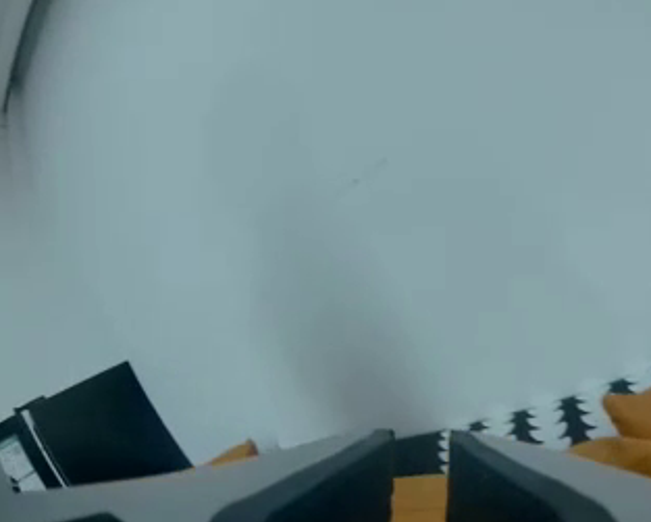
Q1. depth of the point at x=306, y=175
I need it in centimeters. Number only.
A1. 43

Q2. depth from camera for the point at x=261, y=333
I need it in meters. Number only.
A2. 0.53

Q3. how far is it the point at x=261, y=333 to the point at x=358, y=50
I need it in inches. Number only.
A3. 17

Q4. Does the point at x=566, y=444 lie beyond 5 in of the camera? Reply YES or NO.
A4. YES

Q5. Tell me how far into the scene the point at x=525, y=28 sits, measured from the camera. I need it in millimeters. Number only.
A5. 248

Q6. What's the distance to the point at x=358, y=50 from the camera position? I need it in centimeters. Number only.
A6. 36

